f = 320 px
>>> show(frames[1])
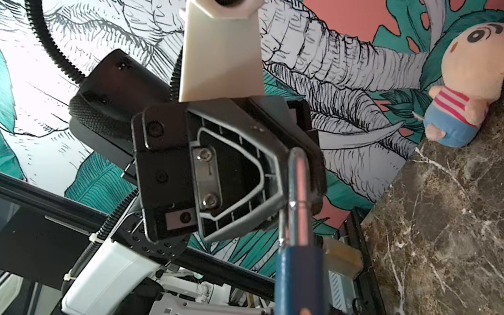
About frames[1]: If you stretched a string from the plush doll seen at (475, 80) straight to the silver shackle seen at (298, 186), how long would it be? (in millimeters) Roughly 431 mm in a straight line.
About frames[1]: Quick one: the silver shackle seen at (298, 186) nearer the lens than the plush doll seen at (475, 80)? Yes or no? yes
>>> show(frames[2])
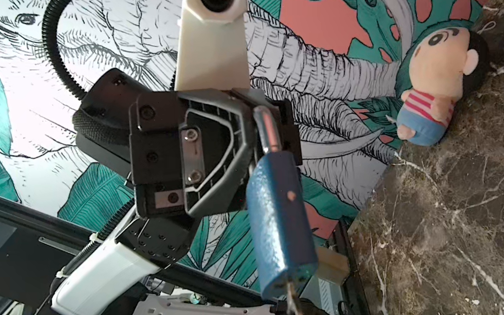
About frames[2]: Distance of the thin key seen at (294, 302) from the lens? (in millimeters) I'd estimate 91 mm.
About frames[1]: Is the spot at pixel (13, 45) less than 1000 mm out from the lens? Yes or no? yes
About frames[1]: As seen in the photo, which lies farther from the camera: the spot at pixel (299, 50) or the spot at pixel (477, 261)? The farther one is the spot at pixel (299, 50).
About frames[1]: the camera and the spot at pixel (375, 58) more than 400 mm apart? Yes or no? yes
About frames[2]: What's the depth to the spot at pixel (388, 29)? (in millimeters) The camera is 576 mm from the spot at pixel (388, 29).
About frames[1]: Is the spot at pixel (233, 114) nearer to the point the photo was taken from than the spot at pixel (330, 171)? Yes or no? yes
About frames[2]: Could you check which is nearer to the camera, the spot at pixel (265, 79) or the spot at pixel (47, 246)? The spot at pixel (265, 79), by the look of it.
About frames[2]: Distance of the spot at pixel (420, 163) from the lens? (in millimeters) The camera is 511 mm from the spot at pixel (420, 163).
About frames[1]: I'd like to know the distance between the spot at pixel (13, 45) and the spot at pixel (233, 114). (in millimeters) It comes to 655 mm.
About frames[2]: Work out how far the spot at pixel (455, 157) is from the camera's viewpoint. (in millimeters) Roughly 435 mm.
